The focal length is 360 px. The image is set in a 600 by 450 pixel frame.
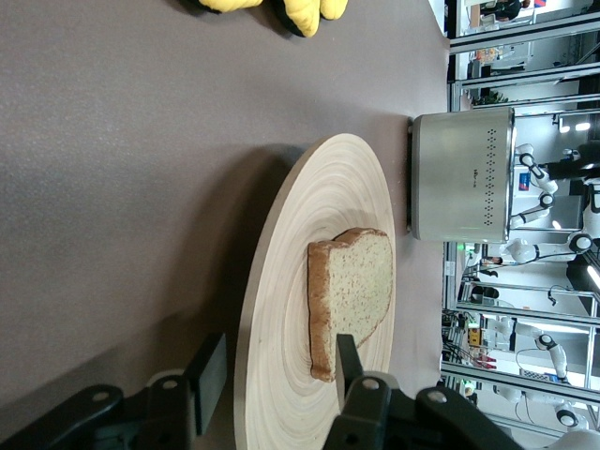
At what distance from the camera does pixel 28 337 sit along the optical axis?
12.4cm

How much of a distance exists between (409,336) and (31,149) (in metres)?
0.767

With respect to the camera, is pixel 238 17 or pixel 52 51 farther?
pixel 238 17

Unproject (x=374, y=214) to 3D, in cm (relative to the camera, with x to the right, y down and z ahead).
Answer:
(7.4, -1.5, 37.7)

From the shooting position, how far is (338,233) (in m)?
0.331

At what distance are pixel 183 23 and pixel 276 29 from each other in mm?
97

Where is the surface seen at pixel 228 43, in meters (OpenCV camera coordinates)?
(-0.044, -0.110, 0.214)

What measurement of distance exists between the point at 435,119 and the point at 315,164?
537mm

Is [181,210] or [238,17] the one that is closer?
[181,210]

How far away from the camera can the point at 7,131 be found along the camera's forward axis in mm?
117

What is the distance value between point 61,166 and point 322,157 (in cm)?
15.2

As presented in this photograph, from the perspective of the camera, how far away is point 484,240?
2.190 feet

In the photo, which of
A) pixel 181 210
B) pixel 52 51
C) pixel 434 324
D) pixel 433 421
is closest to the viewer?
pixel 433 421

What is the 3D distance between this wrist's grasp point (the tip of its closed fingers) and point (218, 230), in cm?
8.7

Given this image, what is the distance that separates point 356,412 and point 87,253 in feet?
0.380

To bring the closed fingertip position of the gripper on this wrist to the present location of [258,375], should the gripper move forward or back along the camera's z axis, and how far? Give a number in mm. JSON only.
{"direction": "forward", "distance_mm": 41}

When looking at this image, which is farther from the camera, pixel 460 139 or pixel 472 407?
pixel 460 139

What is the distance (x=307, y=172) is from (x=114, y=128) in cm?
10.9

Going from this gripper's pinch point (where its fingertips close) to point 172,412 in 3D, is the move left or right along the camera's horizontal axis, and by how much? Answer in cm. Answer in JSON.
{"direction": "left", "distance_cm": 2.5}

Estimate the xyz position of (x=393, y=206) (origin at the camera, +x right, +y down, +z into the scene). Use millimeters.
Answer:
(149, -37, 600)

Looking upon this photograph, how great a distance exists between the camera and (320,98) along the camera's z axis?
33.2 centimetres

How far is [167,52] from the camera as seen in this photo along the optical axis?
17.4 cm

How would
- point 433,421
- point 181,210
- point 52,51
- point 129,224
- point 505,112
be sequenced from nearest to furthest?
point 433,421 → point 52,51 → point 129,224 → point 181,210 → point 505,112

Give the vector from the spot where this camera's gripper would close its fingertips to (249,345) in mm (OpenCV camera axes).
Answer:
(-14, -8, 5)

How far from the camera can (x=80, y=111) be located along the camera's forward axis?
0.452 feet

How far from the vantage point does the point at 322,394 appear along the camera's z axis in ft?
1.039

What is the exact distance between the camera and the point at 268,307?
21.9 cm
